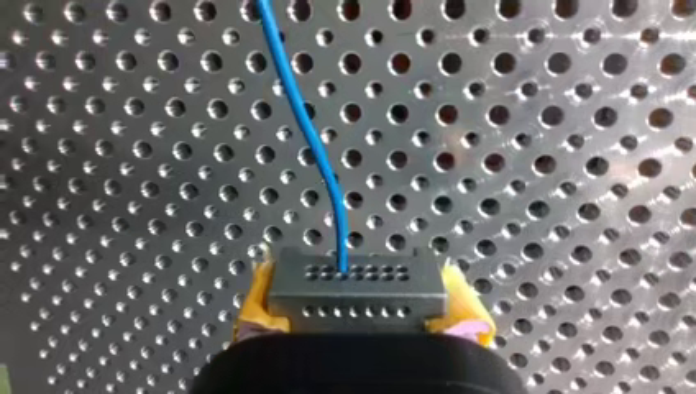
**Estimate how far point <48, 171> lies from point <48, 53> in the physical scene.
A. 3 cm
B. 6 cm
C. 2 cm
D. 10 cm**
B

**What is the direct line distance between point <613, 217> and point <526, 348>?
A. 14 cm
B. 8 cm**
B

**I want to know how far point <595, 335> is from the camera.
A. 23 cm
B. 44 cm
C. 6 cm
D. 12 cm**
A

